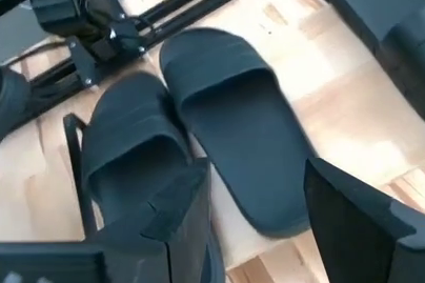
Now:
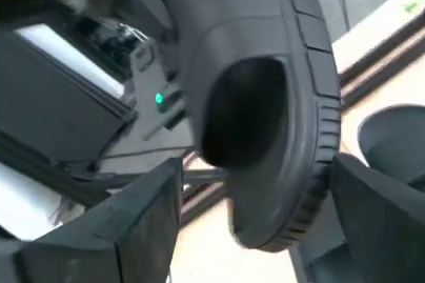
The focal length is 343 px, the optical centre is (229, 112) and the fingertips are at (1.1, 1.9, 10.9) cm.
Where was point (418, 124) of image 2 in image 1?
[210, 44]
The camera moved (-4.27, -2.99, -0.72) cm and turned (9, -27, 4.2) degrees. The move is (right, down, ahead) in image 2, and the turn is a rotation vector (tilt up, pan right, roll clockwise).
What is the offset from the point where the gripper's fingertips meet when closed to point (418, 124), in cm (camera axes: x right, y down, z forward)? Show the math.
In image 1: (210, 44)
Lens distortion: small
Corrected for the turn = (210, 44) rotated by (-9, 27, -4.2) degrees = (376, 92)
Parallax in x = 376 - 418 = -42 px
Pixels from centre = 376 - 229 = 147 px
Depth = (focal length · move right - pixels from centre · move ahead) / parallax = (343 · (-4.27) - 147 · (-0.72)) / (-42) = (-1464.61 - (-105.84)) / (-42) = -1358.77 / (-42) = 32.4 cm
Right of the camera = (x - centre x) · depth / focal length = (418 - 229) · 32.4 / 343 = 17.9 cm
Down from the camera = (y - centre y) · depth / focal length = (124 - 112) · 32.4 / 343 = 1.1 cm
Offset = (right, down, depth) - fingertips = (17.9, 1.1, 32.4) - (1.1, 1.9, 10.9) = (16.8, -0.8, 21.5) cm
If I closed now, would that point be between the fingertips? no
